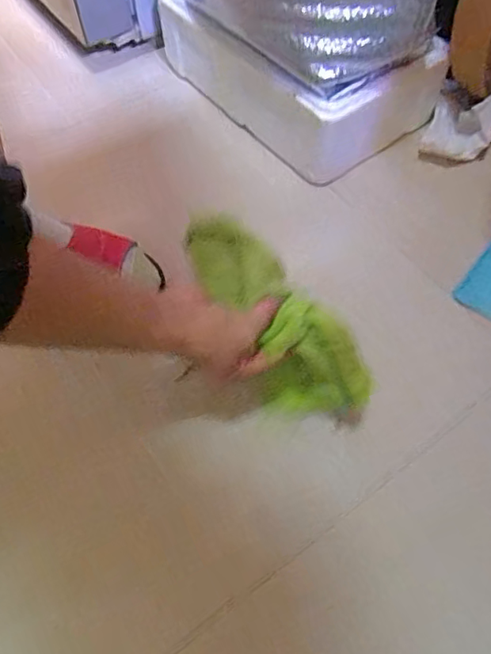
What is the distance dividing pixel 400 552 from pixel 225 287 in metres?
0.30

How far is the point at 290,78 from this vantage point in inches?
23.45

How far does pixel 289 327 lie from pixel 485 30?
436 mm

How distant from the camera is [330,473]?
0.56 meters

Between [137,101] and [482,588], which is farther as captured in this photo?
[137,101]

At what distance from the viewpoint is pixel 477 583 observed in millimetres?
485

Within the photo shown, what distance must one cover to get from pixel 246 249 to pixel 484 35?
39.7 centimetres

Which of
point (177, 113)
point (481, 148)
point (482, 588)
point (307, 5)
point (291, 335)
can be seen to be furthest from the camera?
point (177, 113)

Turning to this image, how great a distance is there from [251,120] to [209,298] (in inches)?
14.30

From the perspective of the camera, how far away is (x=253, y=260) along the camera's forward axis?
0.46 m

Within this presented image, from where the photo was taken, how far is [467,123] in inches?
26.46

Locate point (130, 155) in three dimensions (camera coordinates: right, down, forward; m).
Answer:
(-0.169, -0.251, 0.791)

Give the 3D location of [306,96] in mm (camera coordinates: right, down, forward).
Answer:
(67, -252, 590)

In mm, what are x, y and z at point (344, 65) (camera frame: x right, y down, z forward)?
(103, -275, 568)

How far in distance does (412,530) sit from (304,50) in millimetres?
494

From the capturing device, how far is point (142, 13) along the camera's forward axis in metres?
0.74

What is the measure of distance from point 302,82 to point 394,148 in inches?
7.24

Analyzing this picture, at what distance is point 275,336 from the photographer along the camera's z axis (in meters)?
0.44

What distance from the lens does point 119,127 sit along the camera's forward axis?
0.79 meters

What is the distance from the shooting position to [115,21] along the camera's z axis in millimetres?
720

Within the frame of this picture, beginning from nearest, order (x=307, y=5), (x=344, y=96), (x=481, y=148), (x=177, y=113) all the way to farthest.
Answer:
(x=307, y=5) < (x=344, y=96) < (x=481, y=148) < (x=177, y=113)

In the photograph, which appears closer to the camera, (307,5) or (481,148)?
(307,5)

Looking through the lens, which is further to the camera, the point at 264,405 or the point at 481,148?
the point at 481,148
